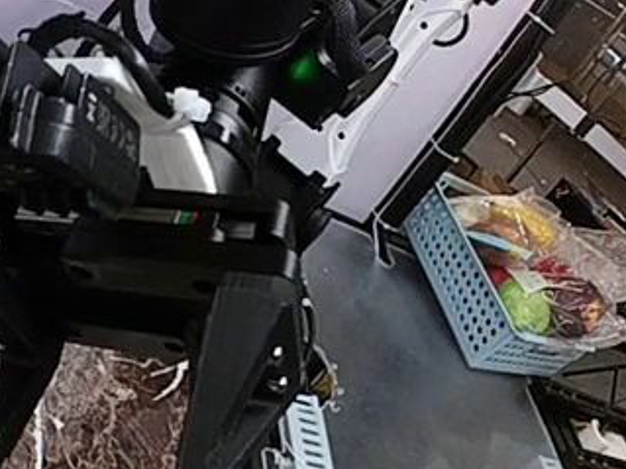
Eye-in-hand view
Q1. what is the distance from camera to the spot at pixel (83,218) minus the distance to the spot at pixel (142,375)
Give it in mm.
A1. -287

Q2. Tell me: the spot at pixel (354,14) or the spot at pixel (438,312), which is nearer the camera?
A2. spot at pixel (354,14)

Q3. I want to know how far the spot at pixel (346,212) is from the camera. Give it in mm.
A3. 892

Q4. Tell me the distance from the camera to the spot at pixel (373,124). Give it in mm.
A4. 818

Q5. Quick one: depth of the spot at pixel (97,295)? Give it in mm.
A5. 225

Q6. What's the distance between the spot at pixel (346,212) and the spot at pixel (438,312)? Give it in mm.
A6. 178

